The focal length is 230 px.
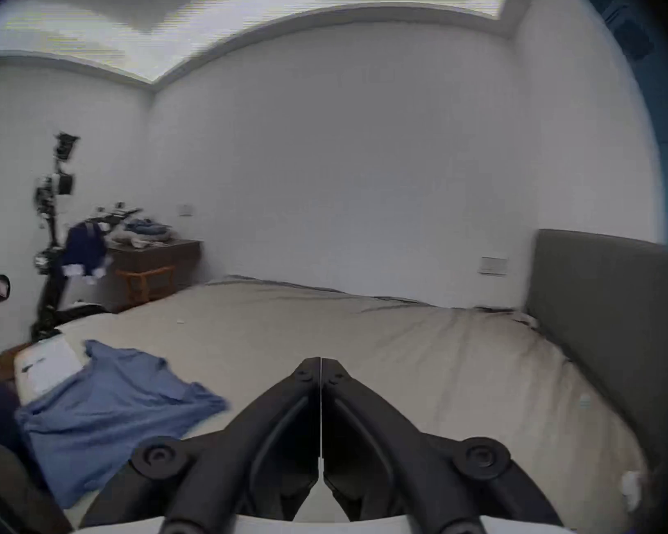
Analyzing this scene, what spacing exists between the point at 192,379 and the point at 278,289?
874 millimetres

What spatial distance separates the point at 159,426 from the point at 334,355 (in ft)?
1.82

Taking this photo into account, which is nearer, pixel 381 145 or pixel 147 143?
pixel 381 145

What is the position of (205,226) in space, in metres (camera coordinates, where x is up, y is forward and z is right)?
(0.314, 1.604, -0.991)

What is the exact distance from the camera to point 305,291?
1.37 metres

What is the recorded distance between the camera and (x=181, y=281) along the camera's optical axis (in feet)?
5.09

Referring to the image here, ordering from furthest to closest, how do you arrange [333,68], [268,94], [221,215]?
[221,215], [268,94], [333,68]

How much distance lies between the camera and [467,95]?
0.96 meters

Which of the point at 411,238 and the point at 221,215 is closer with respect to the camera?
the point at 411,238

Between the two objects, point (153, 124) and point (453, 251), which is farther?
point (153, 124)

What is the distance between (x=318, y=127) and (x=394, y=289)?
3.501ft

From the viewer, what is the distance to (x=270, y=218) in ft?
4.73

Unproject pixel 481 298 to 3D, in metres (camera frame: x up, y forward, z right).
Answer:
(-0.185, 1.178, 0.860)

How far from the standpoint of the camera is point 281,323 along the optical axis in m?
0.94

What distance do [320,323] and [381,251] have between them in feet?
1.86

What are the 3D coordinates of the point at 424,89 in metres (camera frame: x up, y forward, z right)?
(1.013, 1.025, 0.533)

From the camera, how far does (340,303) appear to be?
1.22 meters

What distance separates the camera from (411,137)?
1.12 m

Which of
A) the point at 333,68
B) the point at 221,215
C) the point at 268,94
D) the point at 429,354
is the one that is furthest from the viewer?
the point at 221,215

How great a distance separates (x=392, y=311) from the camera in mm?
1138

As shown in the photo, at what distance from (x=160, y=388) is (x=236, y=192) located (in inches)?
52.95

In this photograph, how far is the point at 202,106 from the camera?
4.612ft

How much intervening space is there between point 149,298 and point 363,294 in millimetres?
1395
